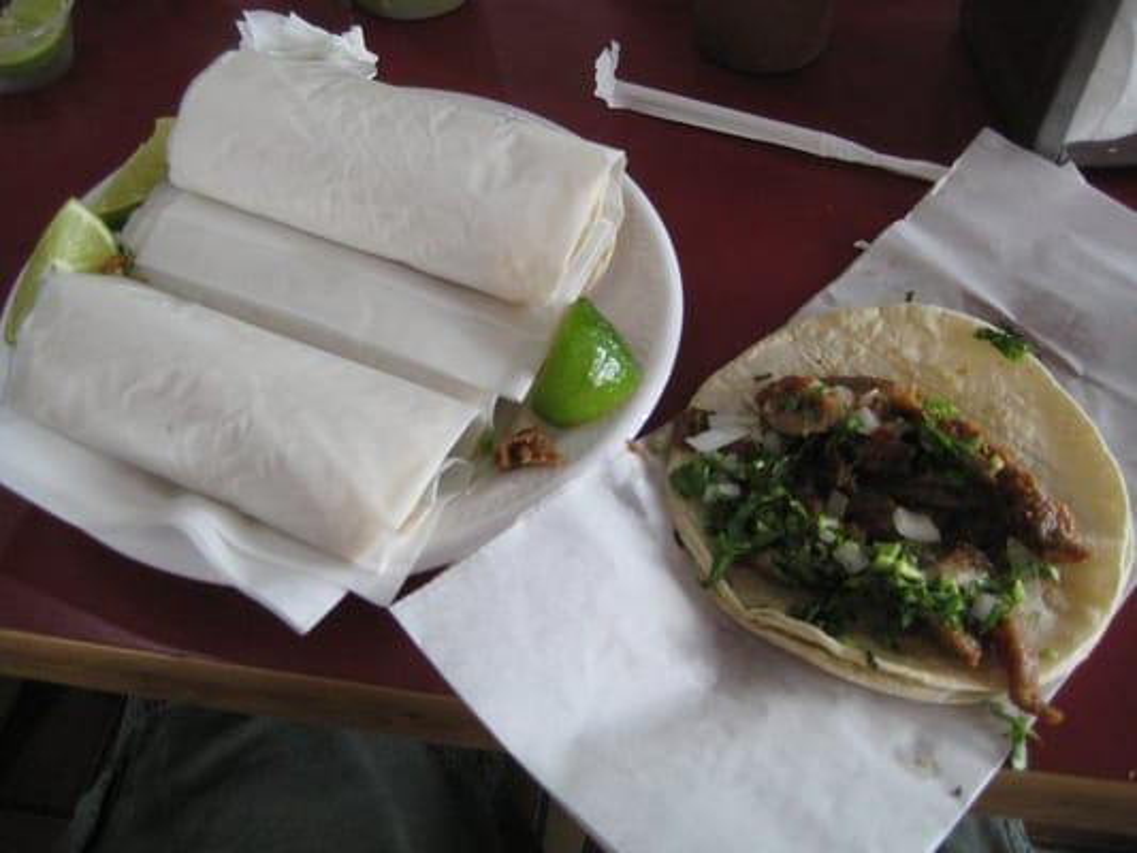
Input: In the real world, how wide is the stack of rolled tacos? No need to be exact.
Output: about 0.16 metres
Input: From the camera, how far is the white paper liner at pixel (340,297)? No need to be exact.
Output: about 0.53 metres
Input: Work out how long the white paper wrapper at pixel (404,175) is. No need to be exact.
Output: about 0.15 metres
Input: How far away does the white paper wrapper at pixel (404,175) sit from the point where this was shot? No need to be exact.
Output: about 0.53 metres
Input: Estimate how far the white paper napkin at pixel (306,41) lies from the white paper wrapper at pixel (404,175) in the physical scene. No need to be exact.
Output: about 0.10 metres
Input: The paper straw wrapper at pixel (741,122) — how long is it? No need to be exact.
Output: about 0.14 metres
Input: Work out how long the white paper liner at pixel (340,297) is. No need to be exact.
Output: about 0.14 metres
